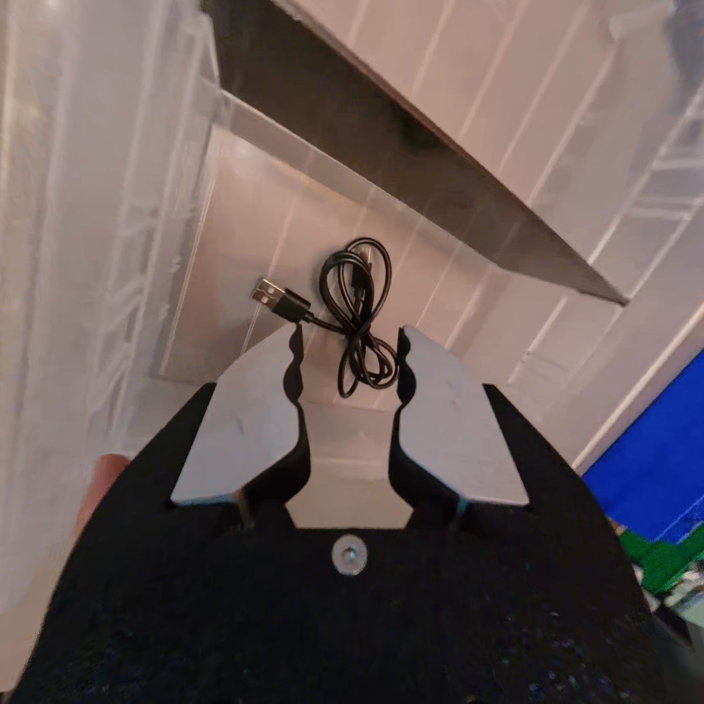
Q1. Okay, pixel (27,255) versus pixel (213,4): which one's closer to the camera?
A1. pixel (27,255)

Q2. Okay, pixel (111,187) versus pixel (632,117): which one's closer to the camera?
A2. pixel (111,187)

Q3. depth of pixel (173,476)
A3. 0.065 m

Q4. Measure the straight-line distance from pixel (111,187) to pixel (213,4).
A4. 0.071 m

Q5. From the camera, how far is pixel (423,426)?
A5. 0.077 m

